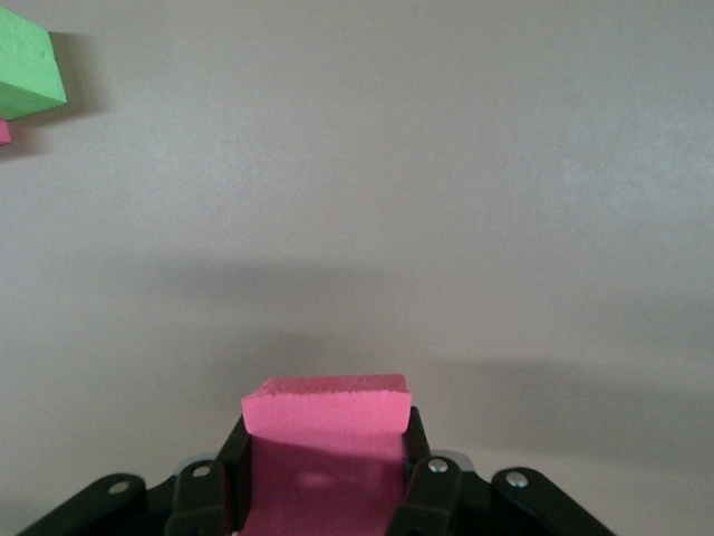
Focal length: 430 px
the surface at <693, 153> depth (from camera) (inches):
10.4
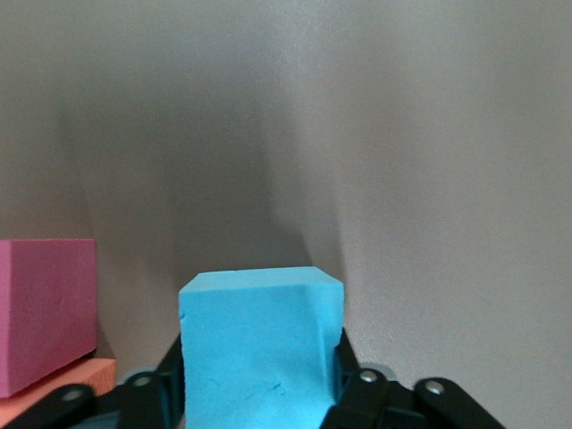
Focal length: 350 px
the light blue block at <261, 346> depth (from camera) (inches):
5.0
